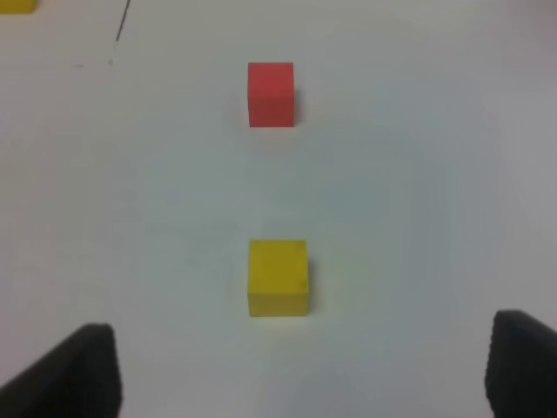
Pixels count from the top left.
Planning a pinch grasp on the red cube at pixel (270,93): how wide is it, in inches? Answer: Approximately 1.5 inches.
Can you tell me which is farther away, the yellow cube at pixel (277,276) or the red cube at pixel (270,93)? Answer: The red cube, by depth.
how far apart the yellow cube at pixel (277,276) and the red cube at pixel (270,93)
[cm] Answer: I get 16.8 centimetres.
